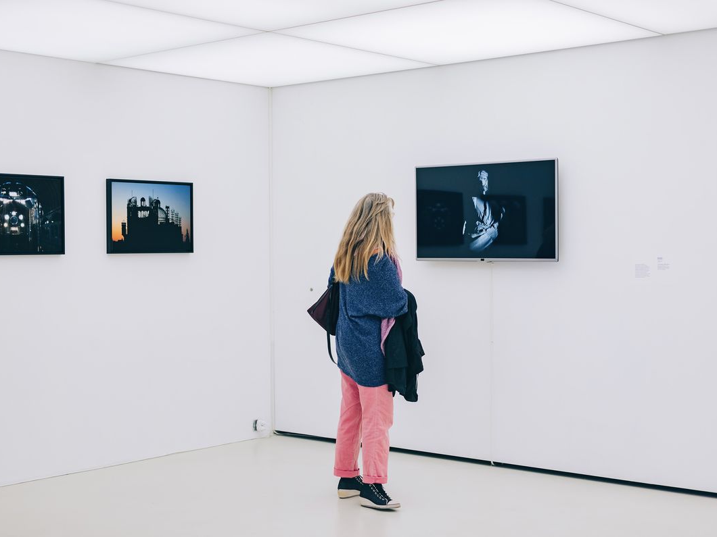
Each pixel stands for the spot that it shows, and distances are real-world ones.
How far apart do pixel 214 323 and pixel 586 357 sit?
2.55 metres

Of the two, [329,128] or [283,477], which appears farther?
[329,128]

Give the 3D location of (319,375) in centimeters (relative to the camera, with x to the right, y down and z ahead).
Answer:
(-28, 76, 634)

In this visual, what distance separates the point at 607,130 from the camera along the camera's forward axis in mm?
5058

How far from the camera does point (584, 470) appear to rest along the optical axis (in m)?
5.18

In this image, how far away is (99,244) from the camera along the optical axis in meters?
5.55

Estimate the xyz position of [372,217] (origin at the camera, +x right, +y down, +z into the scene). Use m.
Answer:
(0.07, -0.26, 4.58)

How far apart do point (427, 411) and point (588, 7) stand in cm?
274

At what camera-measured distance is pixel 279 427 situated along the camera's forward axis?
21.5 ft

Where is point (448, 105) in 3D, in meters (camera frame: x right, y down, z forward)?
(0.57, -1.04, 5.68)

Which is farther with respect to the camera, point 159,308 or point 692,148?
point 159,308

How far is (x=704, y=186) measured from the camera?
4755mm

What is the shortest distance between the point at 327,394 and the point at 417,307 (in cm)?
98

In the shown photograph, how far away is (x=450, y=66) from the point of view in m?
5.67

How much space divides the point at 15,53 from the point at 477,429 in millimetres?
3550

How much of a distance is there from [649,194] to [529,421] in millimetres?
1516

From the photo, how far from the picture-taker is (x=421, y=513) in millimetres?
4550

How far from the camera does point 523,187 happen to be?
5255 millimetres

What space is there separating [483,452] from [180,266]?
2331mm

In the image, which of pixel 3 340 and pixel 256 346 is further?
pixel 256 346

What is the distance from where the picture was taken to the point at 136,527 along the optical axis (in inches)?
171
